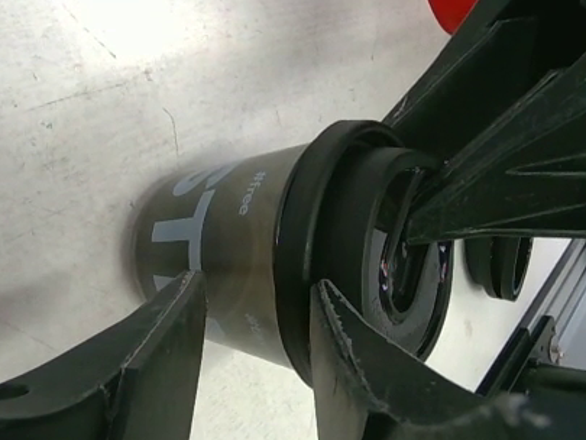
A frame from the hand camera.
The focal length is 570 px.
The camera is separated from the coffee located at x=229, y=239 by 0.175 meters.
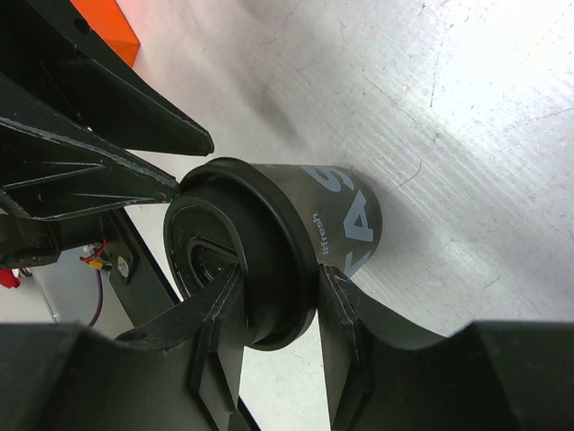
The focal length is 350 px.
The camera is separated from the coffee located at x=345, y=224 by 0.173 meters.
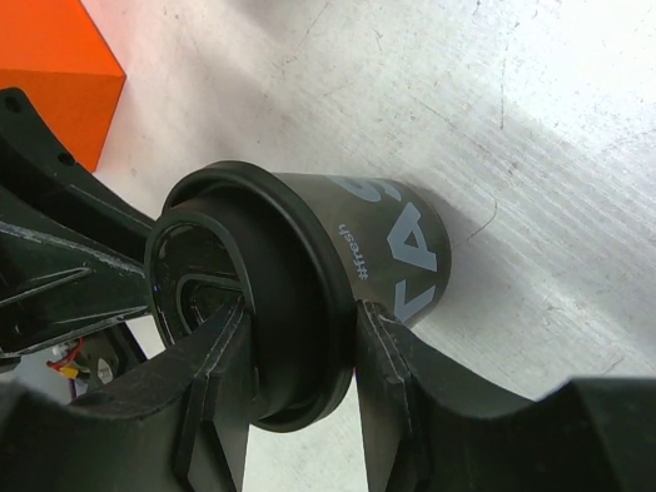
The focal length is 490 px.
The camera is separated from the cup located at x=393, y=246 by 0.174 meters.
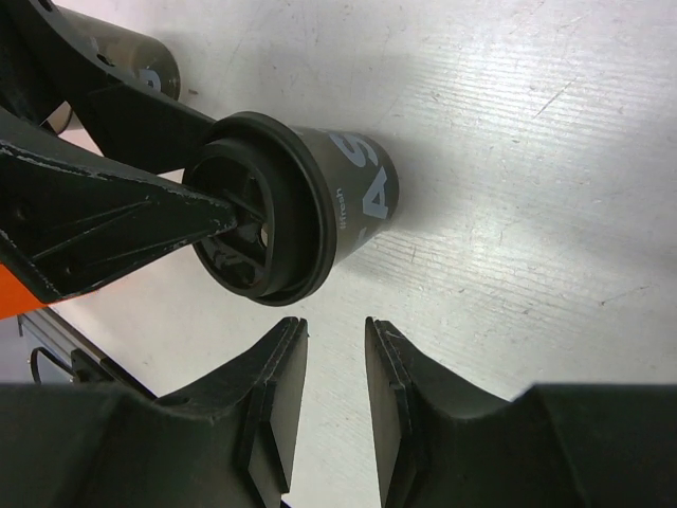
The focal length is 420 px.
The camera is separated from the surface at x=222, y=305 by 0.374 meters.
